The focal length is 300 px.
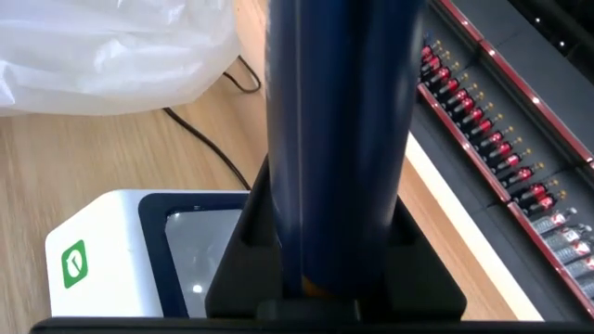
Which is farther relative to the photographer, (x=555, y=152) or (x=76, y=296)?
(x=555, y=152)

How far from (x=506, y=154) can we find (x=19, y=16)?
6.078ft

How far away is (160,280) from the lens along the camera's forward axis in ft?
0.422

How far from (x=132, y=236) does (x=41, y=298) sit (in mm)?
57

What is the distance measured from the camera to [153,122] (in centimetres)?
27.4

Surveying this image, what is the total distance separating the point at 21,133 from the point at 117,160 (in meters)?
0.054

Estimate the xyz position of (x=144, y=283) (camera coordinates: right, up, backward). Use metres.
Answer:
(-0.062, -0.048, -0.124)

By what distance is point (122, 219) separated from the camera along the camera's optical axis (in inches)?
5.21

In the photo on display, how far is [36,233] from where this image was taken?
0.154 metres

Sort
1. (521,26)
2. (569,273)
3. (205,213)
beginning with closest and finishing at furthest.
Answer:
(205,213)
(569,273)
(521,26)

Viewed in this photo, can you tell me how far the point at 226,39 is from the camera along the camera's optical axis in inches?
7.93

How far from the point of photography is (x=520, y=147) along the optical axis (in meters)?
1.517

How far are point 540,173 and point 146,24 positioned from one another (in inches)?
72.25

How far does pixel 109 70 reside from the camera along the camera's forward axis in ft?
0.467

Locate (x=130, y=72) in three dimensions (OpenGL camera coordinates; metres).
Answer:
(-0.082, 0.047, -0.150)

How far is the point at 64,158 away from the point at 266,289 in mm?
187

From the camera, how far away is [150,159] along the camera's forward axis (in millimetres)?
244

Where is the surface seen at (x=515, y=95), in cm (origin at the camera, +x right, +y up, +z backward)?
(113.6, 37.2, -155.5)

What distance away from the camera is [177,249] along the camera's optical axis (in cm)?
14.4

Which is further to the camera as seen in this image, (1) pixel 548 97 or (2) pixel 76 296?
(1) pixel 548 97

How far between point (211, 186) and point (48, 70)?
0.172 m

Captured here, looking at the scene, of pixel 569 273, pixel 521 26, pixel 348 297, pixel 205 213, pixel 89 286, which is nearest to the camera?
pixel 348 297

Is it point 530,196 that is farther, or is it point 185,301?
point 530,196
